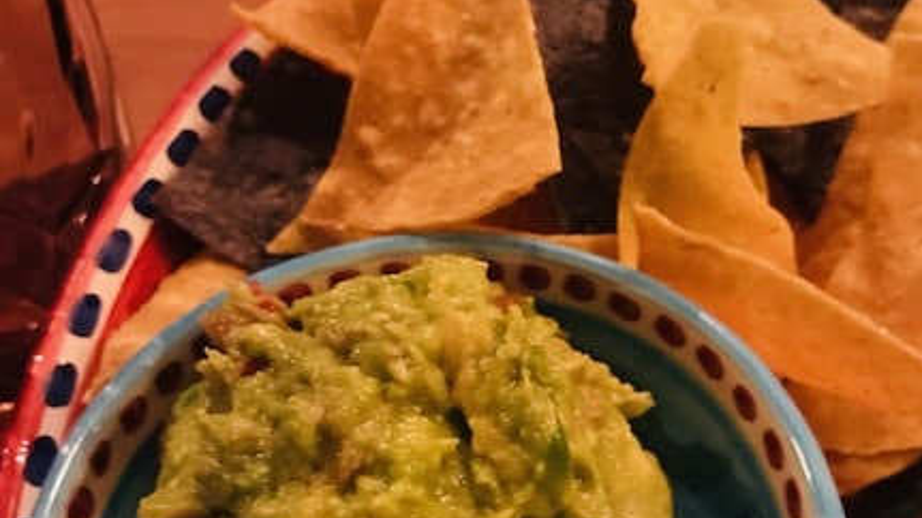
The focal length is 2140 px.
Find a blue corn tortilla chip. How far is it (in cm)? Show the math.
Position in the image: (259, 161)
Endpoints: (200, 242), (324, 69)
Apparent size = √((324 - 200)² + (242 - 69)²) = 213 px
Actual size ≈ 3.9 cm
Depth = focal length × actual size / apparent size = 2140 × 3.9 / 213 = 39.2 cm
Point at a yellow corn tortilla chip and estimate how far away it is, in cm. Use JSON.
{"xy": [441, 93], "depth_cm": 38.0}
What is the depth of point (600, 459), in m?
0.324
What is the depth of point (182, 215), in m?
0.382
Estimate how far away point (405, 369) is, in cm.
31.4
